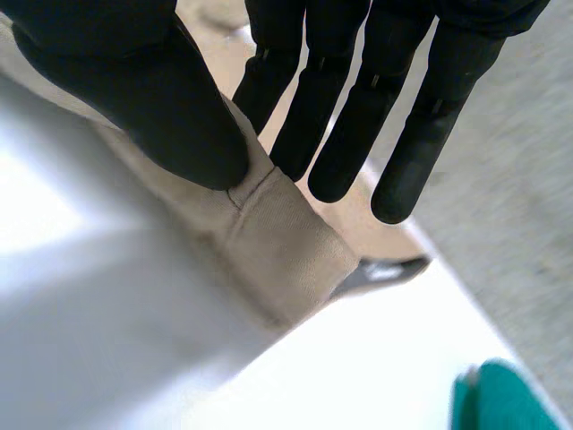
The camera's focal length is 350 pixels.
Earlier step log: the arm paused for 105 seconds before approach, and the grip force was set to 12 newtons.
Input: Next: the spot at (539,133) or the spot at (423,405), which is closer to the camera? Tell me briefly.
Output: The spot at (423,405), by the look of it.
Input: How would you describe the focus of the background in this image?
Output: Blurry and out of focus.
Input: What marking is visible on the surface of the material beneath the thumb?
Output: A thin, dark seam or crease line runs across the material near the tip of the thumb.
Input: Compare the depth of the spot at (425,314) and the spot at (175,333). Which is farther? Answer in a sentence.
Output: The spot at (425,314) is the farther one.
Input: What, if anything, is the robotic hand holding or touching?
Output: The hand is touching a piece of tan, fabric-like material.
Input: Which one's further back, the spot @ (501,398) or the spot at (297,414)? Answer in a sentence.
Output: The farther one is the spot @ (501,398).
Input: What's the range from the camera to the spot at (225,320)? Tell me briefly.
Output: 7.6 inches from the camera.
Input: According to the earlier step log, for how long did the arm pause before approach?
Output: 105 seconds.
